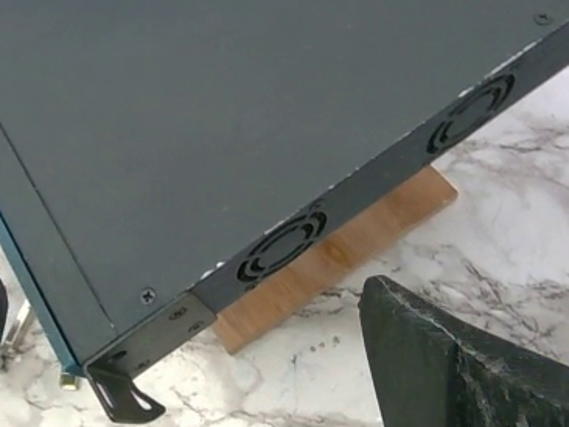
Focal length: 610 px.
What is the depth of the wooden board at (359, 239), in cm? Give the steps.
Real size ~ 21.9 cm
Edges: (220, 338), (445, 180)
Apparent size = sqrt((445 - 220)**2 + (338 - 180)**2) = 275 px
Depth = focal length * real size / apparent size = 610 * 21.9 / 275 = 48.6 cm
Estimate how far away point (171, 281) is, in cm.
19.2
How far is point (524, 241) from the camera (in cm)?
46.6
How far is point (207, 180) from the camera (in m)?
0.201
